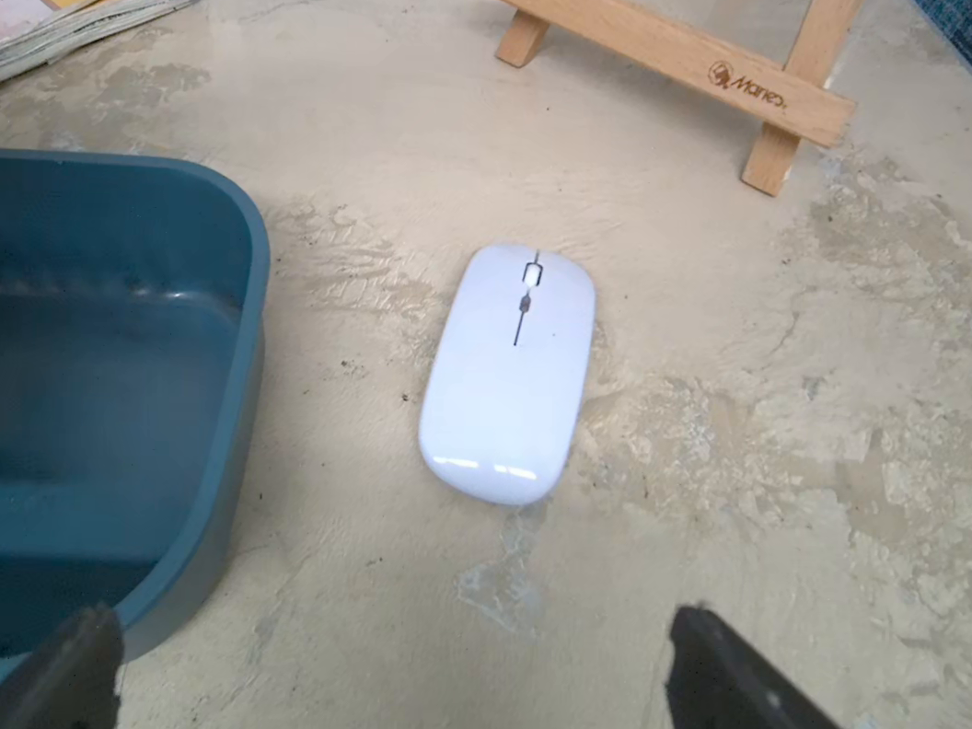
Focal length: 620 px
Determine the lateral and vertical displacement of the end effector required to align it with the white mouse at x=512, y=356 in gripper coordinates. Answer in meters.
You'd move 0.044 meters right and 0.039 meters down.
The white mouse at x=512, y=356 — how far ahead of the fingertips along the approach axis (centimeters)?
Roughly 14.3 centimeters ahead of the tips.
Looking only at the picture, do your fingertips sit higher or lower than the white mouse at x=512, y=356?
The fingertips are lower in the picture.
